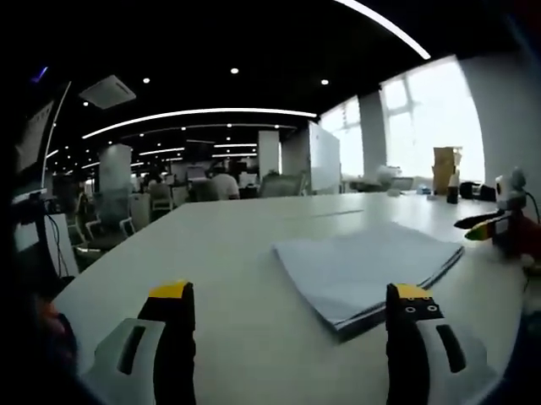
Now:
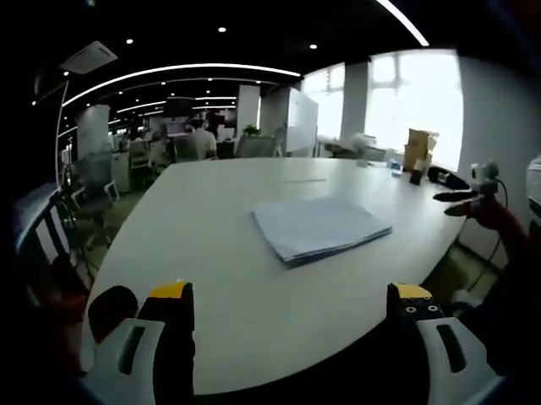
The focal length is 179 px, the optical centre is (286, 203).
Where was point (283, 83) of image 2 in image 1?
[301, 127]
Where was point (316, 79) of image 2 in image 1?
[332, 118]
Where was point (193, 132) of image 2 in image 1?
[214, 177]
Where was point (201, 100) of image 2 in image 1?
[222, 148]
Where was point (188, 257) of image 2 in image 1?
hidden
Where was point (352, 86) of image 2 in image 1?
[368, 118]
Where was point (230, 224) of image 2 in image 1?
[237, 268]
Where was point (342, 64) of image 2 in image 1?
[355, 97]
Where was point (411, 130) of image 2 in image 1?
[436, 149]
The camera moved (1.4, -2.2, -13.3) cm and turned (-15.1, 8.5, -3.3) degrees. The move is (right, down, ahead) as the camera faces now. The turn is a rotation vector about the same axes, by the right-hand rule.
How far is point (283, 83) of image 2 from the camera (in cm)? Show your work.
Same point in image 1: (301, 127)
Lens distortion: too large to triangulate
Estimated depth ≈ 498.9 cm
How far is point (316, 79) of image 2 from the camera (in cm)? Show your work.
Same point in image 1: (332, 118)
Lens distortion: too large to triangulate
Estimated depth ≈ 365.2 cm
